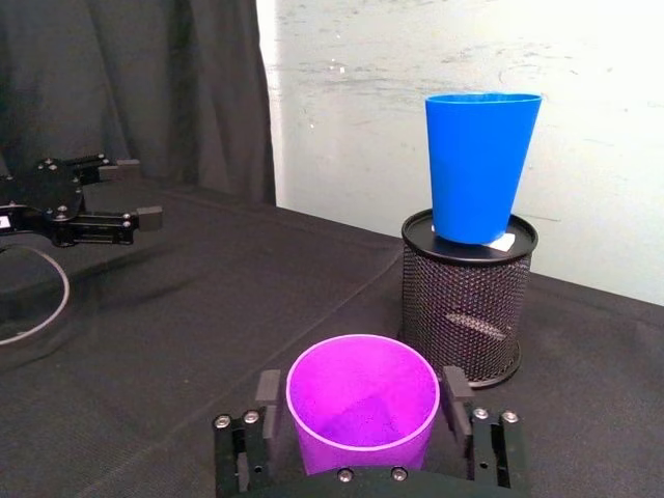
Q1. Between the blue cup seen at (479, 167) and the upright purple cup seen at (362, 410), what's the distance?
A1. 138 millimeters

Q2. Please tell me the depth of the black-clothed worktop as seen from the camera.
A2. 365 millimeters

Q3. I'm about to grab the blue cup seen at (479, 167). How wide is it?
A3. 51 millimeters

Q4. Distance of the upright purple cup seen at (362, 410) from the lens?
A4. 174 millimeters

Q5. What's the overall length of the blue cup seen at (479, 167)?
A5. 96 millimeters

